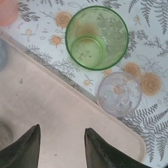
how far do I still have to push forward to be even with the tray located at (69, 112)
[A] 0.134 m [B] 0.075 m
[A]
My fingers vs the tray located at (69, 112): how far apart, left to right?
right: 0.008 m
